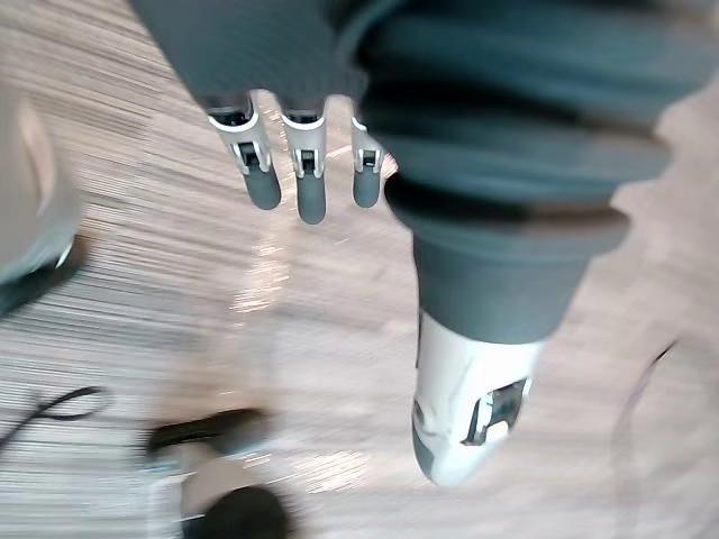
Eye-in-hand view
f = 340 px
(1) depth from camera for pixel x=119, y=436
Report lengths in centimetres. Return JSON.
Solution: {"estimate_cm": 50.2}
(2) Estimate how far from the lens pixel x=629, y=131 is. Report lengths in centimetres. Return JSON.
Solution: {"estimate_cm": 5.2}
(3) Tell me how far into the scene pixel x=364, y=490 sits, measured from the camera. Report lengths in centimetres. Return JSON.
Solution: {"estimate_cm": 66.2}
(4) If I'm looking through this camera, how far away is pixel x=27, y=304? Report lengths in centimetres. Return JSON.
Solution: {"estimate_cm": 46.0}
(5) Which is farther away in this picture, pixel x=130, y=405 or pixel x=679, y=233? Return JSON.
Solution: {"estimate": "pixel x=679, y=233"}
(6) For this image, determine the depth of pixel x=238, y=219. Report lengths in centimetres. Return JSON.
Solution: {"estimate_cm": 56.4}
